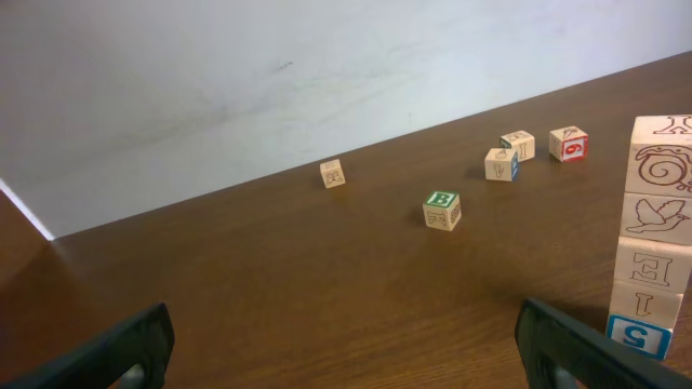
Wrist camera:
Query: How far forward, along the gripper's axis, is the butterfly block at (440, 205) from the tips of the jaws?
[A] 124 mm
[B] 59 mm
[C] 258 mm
[D] 28 mm
Result: C
Query: What left-right shift would put the TCP in line with the butterfly block at (440, 205)?
[A] 99 mm to the left
[B] 99 mm to the right
Result: B
Query: Which way, and how far, should the hand shift sideways to be centered on the blue block at (633, 333)?
[A] 183 mm to the right
[B] 183 mm to the left
Result: A
Query: What distance separates the blue block at (633, 333) from the camera?
[A] 128 mm
[B] 658 mm
[C] 382 mm
[D] 221 mm
Result: D
Query: on the wrist cam picture how far up or down is the blue block at (633, 333) from where the fingers aim
[A] 104 mm up
[B] 104 mm down
Result: B
